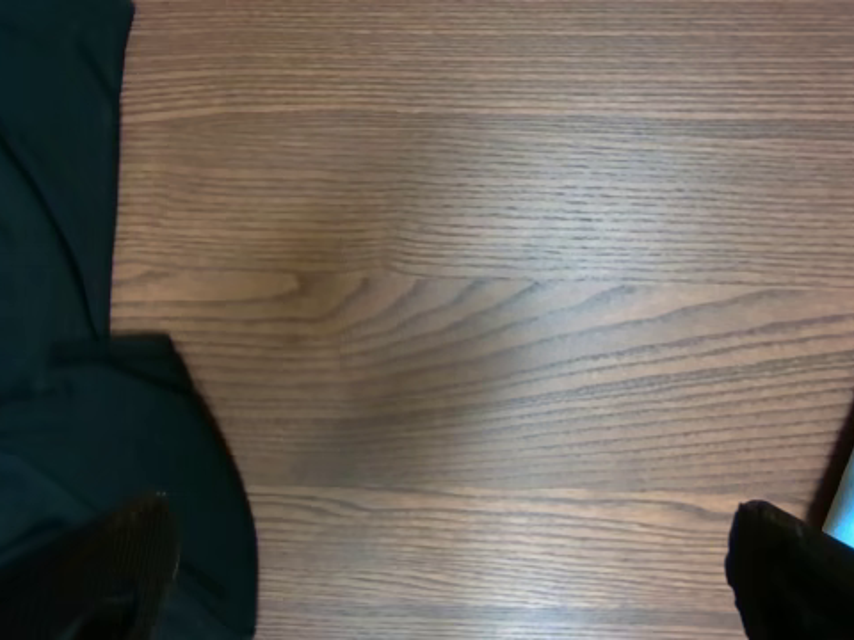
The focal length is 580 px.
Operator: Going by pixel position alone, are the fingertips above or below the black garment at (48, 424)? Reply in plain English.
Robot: The fingertips appear below the black garment at (48, 424) in the shot.
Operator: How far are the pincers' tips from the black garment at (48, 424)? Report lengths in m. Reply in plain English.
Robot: Something like 0.315 meters.
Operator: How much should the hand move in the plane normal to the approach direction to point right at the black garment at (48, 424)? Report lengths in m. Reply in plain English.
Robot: The gripper should go 0.224 meters to the left and 0.118 meters down.
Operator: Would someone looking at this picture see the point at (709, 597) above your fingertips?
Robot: No.
